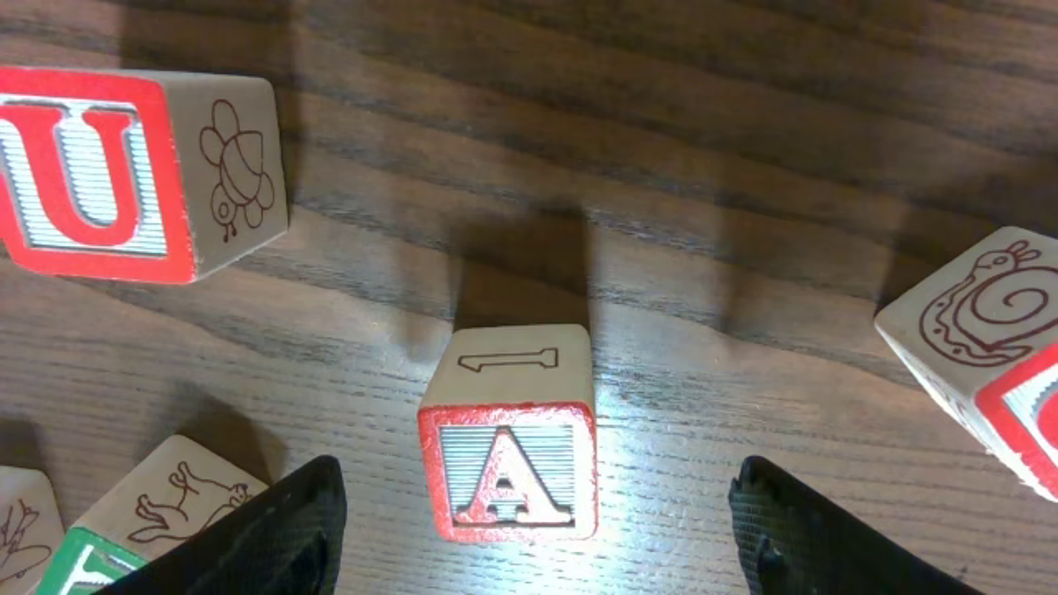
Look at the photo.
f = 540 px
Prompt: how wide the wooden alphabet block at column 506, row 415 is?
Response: 0.028 m

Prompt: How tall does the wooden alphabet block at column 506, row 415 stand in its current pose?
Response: 0.031 m

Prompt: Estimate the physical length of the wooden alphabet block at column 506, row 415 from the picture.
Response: 0.040 m

